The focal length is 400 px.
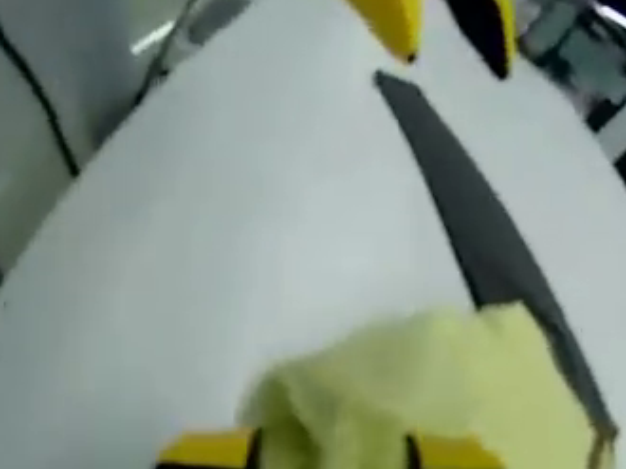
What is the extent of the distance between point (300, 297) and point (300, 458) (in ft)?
0.294

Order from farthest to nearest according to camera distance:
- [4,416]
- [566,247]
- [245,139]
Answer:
[566,247], [245,139], [4,416]

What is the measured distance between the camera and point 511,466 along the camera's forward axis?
0.632 ft

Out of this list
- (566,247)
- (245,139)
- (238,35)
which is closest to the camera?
(245,139)

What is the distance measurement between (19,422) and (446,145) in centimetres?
45.3

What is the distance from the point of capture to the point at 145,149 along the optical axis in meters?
0.232

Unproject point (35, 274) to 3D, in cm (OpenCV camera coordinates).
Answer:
(-13.3, 1.8, 15.6)

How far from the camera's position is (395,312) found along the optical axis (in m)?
0.245

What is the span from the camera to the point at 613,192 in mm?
868

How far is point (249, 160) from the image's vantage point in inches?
10.53

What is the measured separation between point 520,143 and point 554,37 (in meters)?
5.544

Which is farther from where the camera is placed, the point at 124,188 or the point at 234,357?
the point at 124,188

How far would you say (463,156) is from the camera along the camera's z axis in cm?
43.8

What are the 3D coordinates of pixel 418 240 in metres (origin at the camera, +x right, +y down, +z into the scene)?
(0.081, 0.004, 0.300)

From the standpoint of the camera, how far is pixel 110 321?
163 mm

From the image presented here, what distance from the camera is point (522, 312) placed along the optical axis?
0.279 m

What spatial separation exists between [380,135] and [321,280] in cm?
19.3

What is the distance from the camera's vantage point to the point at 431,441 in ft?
0.299

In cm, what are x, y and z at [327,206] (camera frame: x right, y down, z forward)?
(1.0, -2.0, 27.6)

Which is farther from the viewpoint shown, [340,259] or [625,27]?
[625,27]

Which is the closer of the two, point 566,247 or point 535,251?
point 535,251

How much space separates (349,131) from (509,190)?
0.237 meters

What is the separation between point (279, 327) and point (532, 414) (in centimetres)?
19.2
